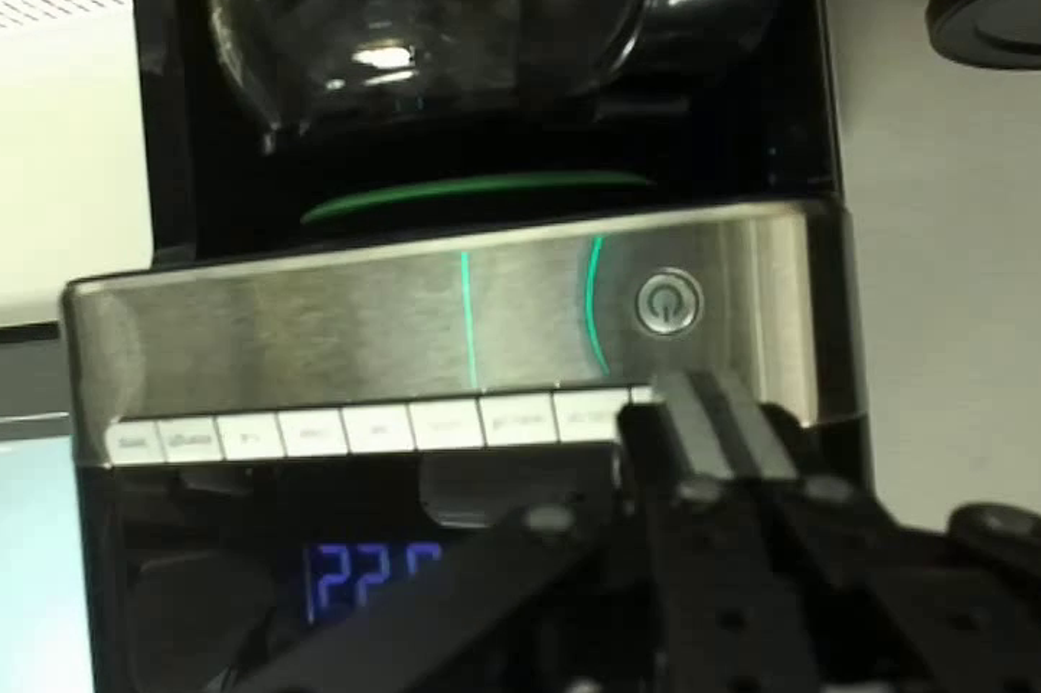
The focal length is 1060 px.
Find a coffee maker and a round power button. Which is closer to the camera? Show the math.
Coffee maker: pixel (485, 39), depth ≈ 25.4 cm
Round power button: pixel (671, 291), depth ≈ 21.1 cm
Comparison: 21.1 < 25.4
Closer to the camera: round power button
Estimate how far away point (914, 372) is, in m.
0.519
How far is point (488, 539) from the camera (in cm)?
11.9
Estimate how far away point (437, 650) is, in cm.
9.9
